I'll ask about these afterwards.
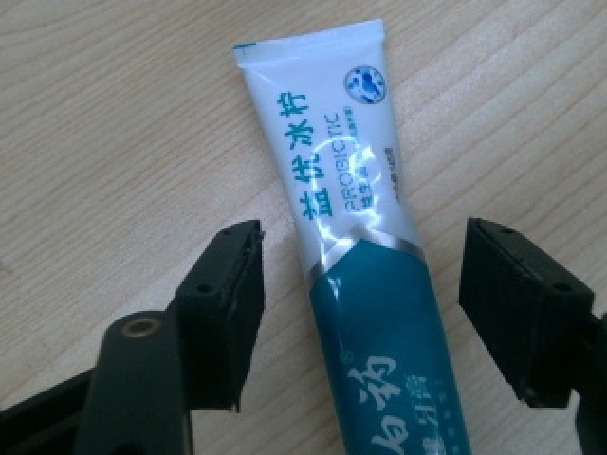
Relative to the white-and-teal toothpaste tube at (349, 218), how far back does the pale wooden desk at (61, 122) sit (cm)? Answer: 3.0
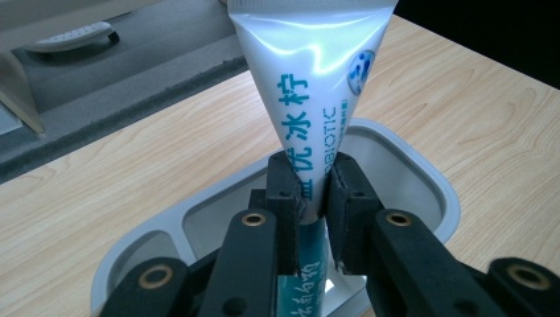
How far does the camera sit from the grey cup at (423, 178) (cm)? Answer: 13.6
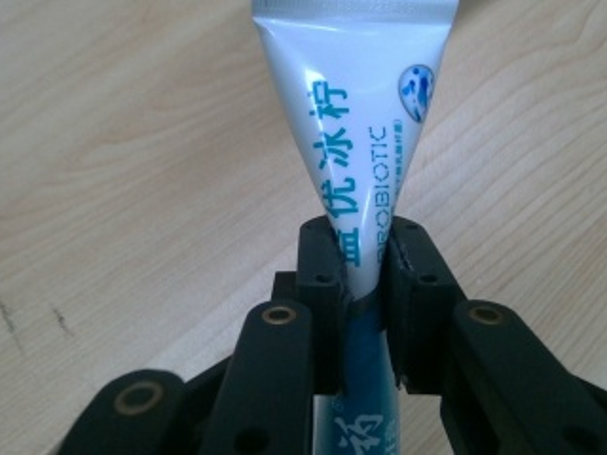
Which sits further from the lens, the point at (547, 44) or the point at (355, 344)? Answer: point at (547, 44)
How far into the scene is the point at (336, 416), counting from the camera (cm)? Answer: 9.3
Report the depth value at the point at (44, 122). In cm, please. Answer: 21.9
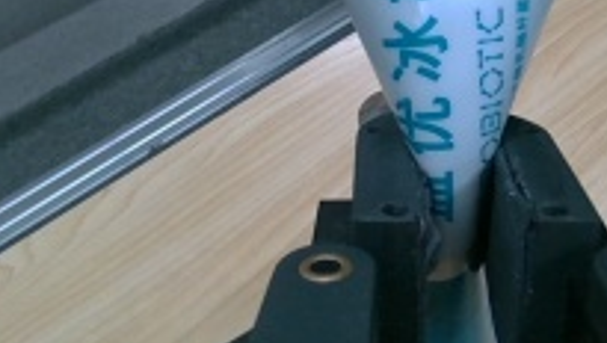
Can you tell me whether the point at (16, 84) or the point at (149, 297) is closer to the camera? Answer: point at (149, 297)
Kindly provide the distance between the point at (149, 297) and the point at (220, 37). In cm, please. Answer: 110.5
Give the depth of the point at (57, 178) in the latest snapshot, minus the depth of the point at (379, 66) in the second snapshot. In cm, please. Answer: 89.9
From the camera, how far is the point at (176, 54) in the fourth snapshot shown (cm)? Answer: 142.1
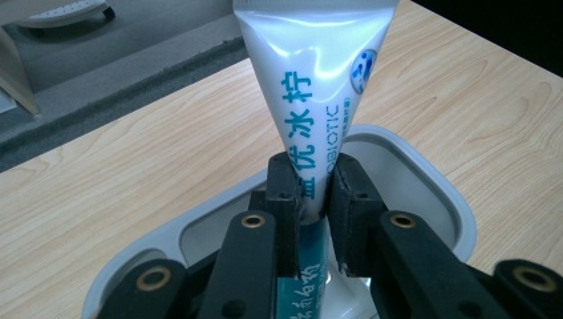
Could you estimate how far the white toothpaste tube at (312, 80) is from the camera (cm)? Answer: 7.4
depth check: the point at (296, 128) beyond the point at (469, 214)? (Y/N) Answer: N
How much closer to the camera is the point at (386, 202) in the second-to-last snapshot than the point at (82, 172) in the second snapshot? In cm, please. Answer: 20.2
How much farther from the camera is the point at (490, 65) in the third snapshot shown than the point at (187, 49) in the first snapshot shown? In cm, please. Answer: 6.9
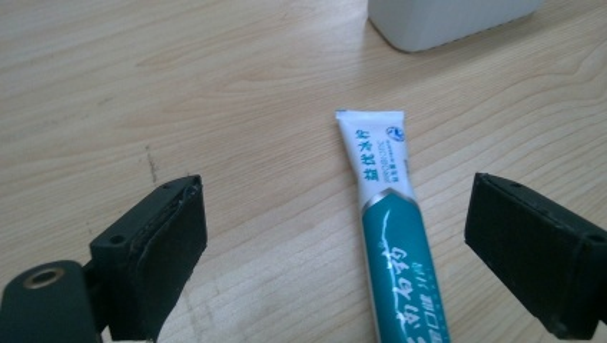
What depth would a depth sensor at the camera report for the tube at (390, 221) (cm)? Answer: 16.0
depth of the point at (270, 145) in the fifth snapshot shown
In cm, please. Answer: 28.1
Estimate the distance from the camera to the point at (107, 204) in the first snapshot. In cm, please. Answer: 13.7
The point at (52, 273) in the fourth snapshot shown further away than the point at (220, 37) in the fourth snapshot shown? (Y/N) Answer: N
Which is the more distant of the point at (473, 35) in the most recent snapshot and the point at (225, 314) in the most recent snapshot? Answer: point at (473, 35) in the most recent snapshot
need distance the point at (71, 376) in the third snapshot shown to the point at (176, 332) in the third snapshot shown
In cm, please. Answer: 5.1
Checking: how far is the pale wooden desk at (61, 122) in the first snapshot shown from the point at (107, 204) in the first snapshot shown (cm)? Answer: 3.2
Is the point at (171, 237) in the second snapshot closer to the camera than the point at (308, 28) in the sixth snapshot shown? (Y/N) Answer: Y
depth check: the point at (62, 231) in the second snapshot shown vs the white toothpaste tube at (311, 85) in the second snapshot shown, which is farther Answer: point at (62, 231) in the second snapshot shown
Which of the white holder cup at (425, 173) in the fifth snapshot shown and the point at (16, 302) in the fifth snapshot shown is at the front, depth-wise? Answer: white holder cup at (425, 173) in the fifth snapshot shown
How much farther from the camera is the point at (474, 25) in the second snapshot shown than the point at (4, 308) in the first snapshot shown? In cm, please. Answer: 92.3
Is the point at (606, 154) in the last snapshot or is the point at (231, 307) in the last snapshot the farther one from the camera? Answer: point at (606, 154) in the last snapshot
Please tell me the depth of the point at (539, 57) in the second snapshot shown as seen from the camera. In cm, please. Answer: 95.1
